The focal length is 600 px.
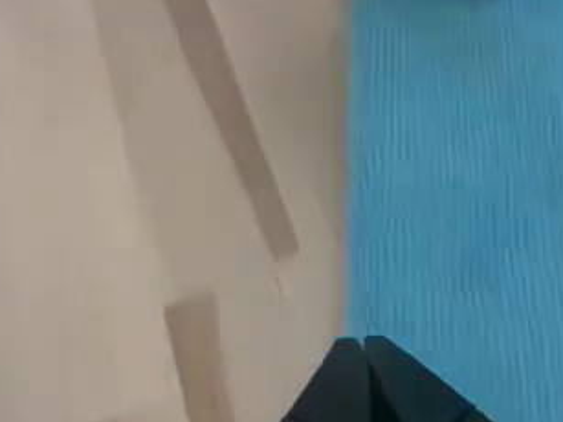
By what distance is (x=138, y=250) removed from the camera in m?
0.18

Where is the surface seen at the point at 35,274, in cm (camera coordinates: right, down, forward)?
(-7.6, 2.0, 18.6)

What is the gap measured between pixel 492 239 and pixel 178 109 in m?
0.11

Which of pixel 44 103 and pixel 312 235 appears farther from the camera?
pixel 44 103

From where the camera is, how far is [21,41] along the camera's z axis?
0.24m

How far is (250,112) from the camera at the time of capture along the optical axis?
0.20 meters

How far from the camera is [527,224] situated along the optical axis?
14.2 cm

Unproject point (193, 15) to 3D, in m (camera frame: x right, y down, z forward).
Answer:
(-0.032, -0.072, 0.226)

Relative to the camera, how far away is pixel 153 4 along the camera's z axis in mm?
235

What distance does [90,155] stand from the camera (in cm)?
20.4

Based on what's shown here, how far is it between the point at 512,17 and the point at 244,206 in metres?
0.09

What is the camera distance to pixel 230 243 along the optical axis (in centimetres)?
17.4

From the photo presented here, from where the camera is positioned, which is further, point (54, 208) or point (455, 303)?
point (54, 208)

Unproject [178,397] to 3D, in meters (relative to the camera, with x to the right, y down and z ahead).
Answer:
(-0.027, 0.049, 0.156)

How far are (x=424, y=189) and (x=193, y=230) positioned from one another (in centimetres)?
6.9

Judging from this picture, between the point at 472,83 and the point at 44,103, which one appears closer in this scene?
the point at 472,83

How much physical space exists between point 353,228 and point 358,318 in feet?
0.08

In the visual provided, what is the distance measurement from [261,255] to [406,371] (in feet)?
0.28

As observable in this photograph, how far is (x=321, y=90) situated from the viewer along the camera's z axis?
193 millimetres

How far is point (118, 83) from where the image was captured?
0.22 m

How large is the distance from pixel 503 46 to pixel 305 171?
0.07 metres
